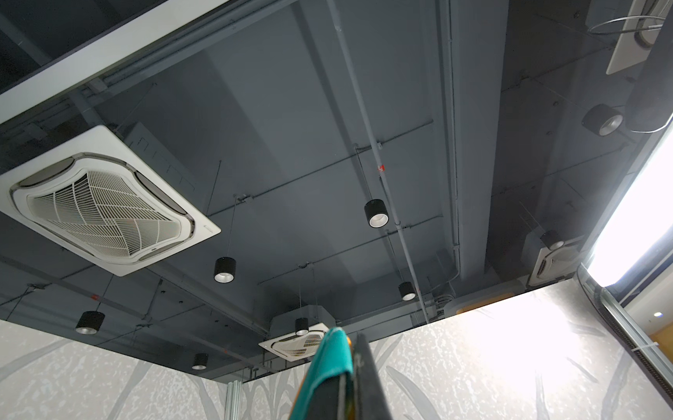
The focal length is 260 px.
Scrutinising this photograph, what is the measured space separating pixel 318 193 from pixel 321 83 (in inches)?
46.63

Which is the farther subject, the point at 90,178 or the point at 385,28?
the point at 385,28

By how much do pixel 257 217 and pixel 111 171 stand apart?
1.700 metres

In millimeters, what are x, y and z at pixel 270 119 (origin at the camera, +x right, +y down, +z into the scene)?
(-601, -774, 2384)

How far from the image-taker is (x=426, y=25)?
78.23 inches

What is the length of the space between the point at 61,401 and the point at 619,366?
3.601 ft

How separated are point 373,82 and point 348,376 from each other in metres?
2.497

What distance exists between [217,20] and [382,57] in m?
1.284

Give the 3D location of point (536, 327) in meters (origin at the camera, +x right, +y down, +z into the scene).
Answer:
(0.503, 0.276, 0.653)

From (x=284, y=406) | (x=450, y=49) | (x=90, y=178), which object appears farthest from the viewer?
(x=450, y=49)

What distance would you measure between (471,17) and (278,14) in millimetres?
1297

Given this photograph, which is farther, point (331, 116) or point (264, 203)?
point (264, 203)

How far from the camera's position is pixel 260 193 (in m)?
2.943

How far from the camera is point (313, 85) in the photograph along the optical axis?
2237mm

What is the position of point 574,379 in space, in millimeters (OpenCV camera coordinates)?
(535, 354, 583)

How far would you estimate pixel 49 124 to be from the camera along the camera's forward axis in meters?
1.727

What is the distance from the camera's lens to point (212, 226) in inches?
79.16

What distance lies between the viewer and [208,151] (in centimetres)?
251.2

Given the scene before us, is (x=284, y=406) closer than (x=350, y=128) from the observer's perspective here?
Yes

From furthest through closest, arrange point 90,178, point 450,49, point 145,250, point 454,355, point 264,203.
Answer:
1. point 264,203
2. point 145,250
3. point 450,49
4. point 90,178
5. point 454,355

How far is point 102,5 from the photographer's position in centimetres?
172.4

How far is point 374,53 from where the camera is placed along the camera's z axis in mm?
2130

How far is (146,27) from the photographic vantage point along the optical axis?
1.053 metres
